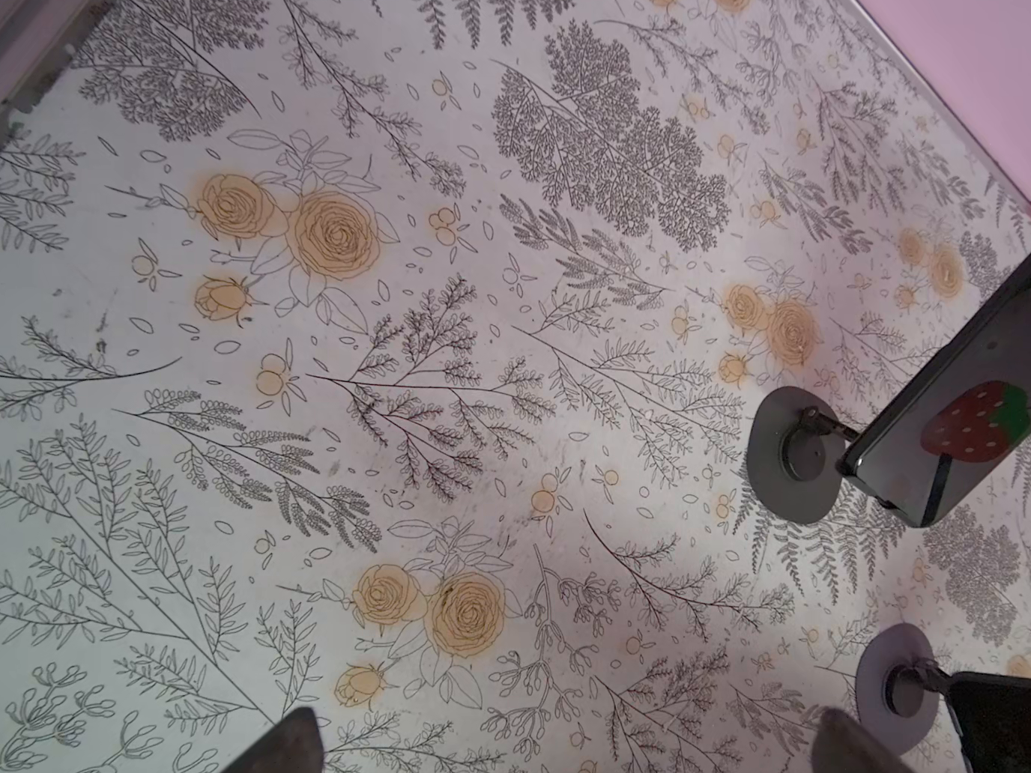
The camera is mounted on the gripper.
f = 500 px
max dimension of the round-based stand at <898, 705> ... 8 cm.
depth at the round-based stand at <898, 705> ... 34 cm.
